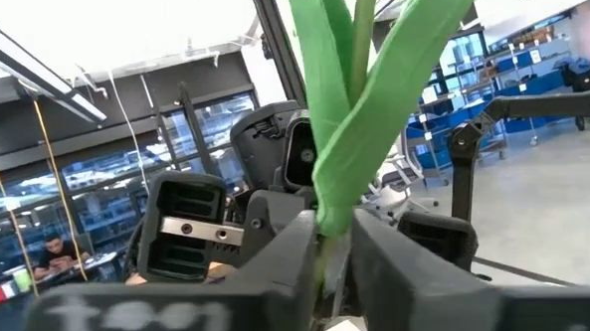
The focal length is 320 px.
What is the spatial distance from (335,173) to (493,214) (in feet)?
12.689

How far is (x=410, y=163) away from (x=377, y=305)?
460.6 centimetres

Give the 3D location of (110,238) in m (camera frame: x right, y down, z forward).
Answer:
(-2.223, 0.879, 3.945)

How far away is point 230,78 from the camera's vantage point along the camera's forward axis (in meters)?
4.653

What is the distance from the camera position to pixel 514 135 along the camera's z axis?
566.0cm

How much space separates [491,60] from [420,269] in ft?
20.030

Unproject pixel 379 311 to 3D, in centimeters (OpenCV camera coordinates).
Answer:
(2.0, 3.5, 7.6)

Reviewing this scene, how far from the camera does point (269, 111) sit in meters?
0.270

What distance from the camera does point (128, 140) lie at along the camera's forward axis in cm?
417.0

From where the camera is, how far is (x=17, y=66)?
2097 mm

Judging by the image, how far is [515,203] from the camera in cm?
336.5

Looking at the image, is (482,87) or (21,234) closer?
(21,234)

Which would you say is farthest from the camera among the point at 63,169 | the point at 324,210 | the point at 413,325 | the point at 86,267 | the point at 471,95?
the point at 471,95

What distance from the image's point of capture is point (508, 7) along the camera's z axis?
16.109ft

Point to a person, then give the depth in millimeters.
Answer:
(49, 256), 3685 millimeters

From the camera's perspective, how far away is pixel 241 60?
4.725 metres

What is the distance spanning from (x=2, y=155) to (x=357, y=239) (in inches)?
198.88
